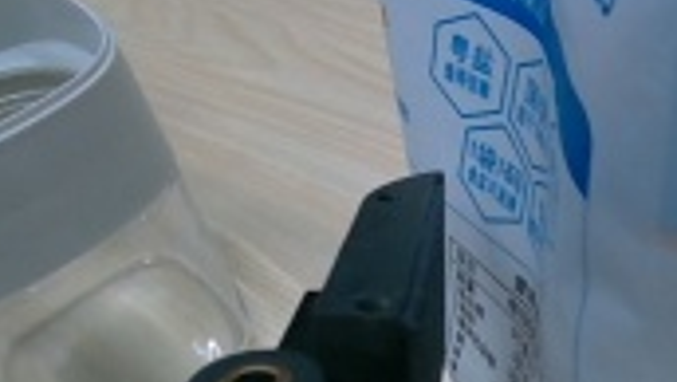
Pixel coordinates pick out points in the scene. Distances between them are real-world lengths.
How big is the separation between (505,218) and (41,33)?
185mm

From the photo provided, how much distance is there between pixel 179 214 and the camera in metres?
0.233

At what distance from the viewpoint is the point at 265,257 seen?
29.3 centimetres

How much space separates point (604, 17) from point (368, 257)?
3.4cm

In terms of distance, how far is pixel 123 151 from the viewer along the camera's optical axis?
206 mm

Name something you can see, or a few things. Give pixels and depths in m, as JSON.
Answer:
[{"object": "pouch", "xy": [604, 112], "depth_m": 0.061}]

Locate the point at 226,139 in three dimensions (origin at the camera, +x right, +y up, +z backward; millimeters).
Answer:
(-42, 20, -351)

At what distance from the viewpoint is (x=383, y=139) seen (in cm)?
32.7

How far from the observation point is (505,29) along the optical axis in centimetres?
8.6

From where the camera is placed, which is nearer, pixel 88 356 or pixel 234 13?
pixel 88 356

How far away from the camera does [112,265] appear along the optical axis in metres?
0.221

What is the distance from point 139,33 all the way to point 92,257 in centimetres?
23.8

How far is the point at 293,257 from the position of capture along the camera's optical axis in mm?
290

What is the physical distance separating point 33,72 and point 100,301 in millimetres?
66

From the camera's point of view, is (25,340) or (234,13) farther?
(234,13)

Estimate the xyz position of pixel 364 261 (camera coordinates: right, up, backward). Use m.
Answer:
(0.003, -0.007, -0.081)

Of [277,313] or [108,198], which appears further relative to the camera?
[277,313]

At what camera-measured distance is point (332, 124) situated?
1.123ft
